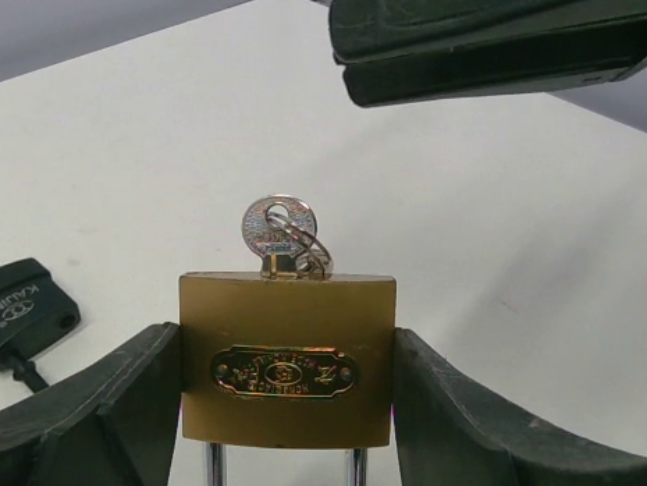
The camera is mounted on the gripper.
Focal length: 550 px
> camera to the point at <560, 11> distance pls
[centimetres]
10.8 centimetres.
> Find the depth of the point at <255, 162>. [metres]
0.446 metres.
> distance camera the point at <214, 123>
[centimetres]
48.5 centimetres.
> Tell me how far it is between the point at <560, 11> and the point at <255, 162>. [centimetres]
35.3 centimetres.
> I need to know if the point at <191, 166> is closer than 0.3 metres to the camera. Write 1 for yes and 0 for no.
0
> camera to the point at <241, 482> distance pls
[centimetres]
25.2 centimetres.
